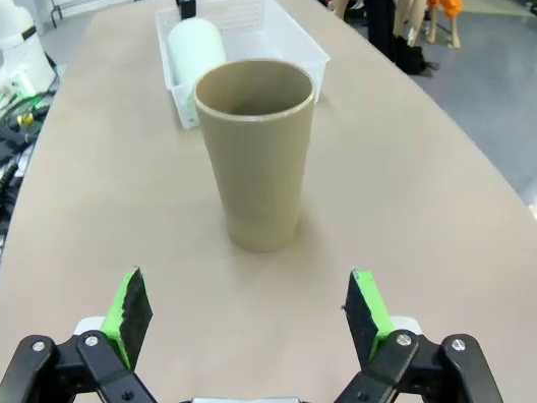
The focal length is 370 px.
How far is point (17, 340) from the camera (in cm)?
27.4
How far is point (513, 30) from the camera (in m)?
2.878
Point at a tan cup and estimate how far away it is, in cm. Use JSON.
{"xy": [255, 168], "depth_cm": 25.4}
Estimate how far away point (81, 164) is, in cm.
44.8
